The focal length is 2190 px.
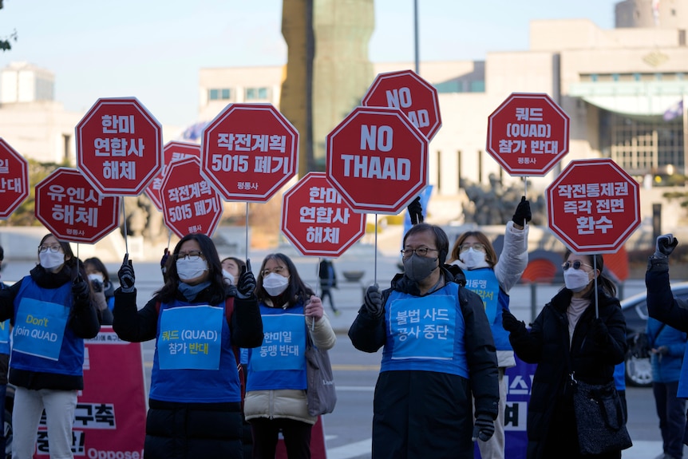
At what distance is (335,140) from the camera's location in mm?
12328

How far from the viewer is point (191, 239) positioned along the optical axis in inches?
455

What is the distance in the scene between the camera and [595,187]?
13.8 m

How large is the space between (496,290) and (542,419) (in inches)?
138

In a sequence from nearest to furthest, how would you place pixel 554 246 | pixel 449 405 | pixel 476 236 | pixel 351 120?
pixel 449 405 < pixel 351 120 < pixel 476 236 < pixel 554 246

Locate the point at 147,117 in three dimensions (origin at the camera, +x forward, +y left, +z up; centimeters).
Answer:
(1431, 129, 73)

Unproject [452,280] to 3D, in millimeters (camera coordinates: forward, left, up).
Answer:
(10875, -537, -254)

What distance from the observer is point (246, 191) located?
46.0 ft

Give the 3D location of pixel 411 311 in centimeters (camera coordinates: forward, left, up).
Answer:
(1067, -33, -40)

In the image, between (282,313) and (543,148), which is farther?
(543,148)

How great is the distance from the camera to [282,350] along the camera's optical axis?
1360 centimetres

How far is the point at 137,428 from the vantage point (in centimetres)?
1616

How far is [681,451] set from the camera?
17.7 m

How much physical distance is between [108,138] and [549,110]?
3.74m

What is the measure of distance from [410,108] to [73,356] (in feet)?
11.1

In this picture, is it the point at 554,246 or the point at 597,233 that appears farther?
the point at 554,246

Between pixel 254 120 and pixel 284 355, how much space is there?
1.72 meters

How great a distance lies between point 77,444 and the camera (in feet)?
53.4

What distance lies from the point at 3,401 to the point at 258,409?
7.61 ft

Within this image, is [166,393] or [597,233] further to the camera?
[597,233]

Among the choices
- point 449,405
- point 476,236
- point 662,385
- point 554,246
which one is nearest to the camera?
point 449,405

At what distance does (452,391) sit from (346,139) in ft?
7.88

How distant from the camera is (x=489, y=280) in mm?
14922
